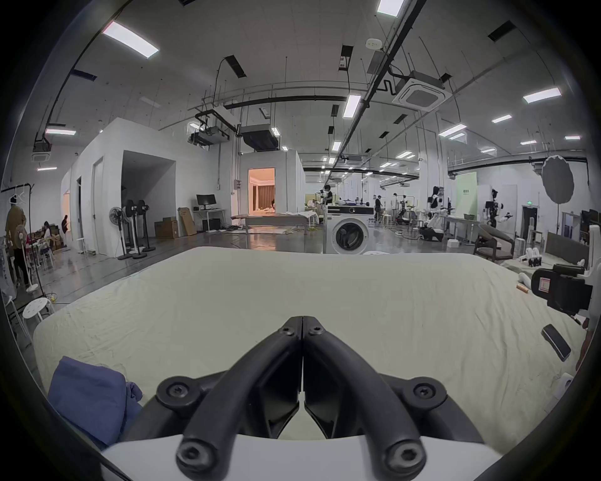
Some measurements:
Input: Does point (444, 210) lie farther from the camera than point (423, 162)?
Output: nope
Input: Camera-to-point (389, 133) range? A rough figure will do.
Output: 7.7 m
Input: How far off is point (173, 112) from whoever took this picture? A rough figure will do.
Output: 4.9 m
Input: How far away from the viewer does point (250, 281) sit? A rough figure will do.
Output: 0.6 m
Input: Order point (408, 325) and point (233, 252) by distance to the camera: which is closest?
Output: point (408, 325)
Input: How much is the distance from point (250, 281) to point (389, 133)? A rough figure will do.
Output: 10.5 m
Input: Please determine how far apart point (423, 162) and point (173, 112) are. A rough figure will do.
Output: 10.8 m
